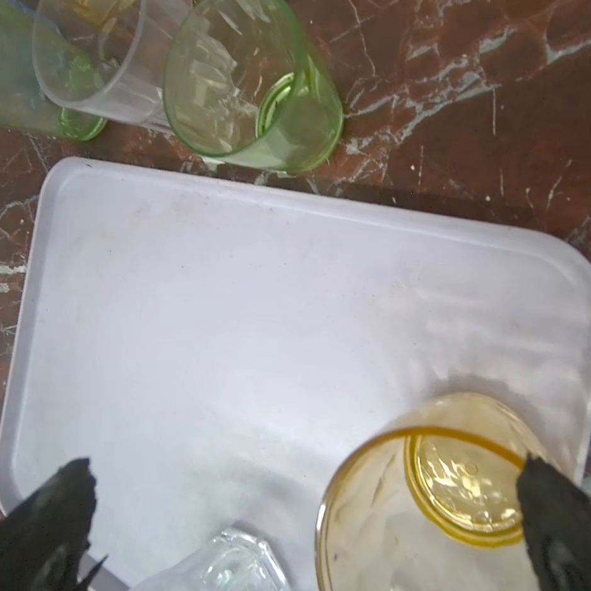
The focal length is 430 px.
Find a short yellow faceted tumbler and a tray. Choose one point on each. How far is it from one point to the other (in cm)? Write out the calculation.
Short yellow faceted tumbler: at (420, 529), depth ≈ 21.0 cm
Tray: at (239, 321), depth ≈ 26.6 cm
Gap across the image ≈ 13.0 cm
Depth gap = 26.6 − 21.0 = 5.6 cm
Distance = √(gap across the image² + depth gap²) = √(13.0² + 5.6²) = 14.2 cm
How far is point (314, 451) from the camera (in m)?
0.239
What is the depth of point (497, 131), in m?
0.212
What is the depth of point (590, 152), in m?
0.194
